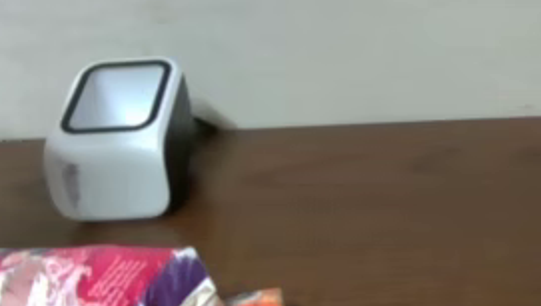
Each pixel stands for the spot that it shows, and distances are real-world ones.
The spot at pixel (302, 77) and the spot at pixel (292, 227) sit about 0.19 metres from each other.
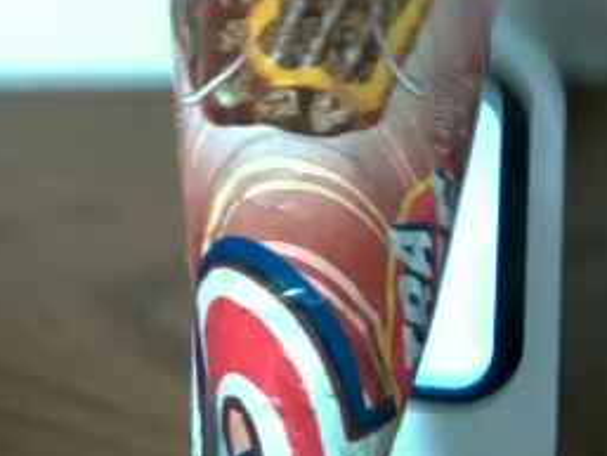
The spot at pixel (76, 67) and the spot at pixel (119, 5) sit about 0.05 metres from each other.
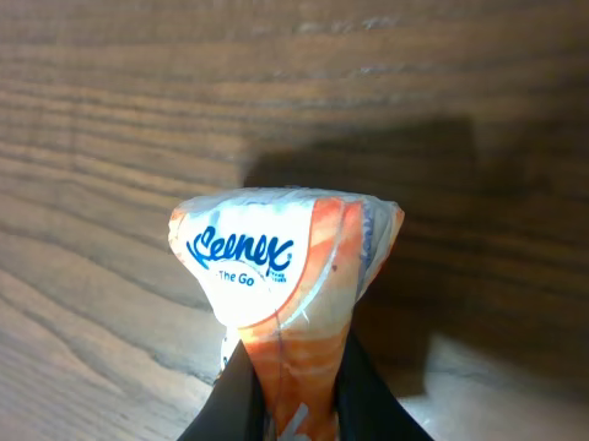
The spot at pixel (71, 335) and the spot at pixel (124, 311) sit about 0.03 metres from each other.
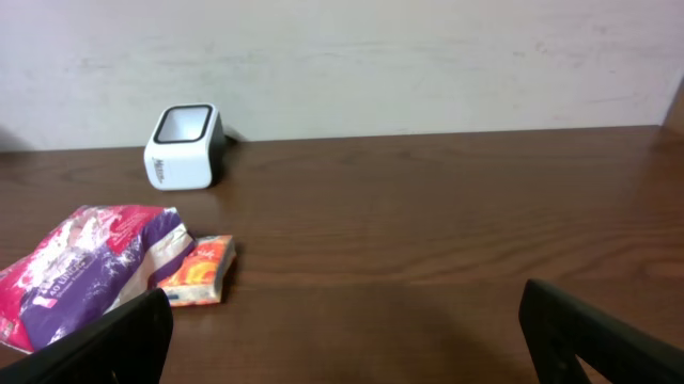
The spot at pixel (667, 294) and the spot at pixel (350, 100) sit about 0.45 metres from each other.
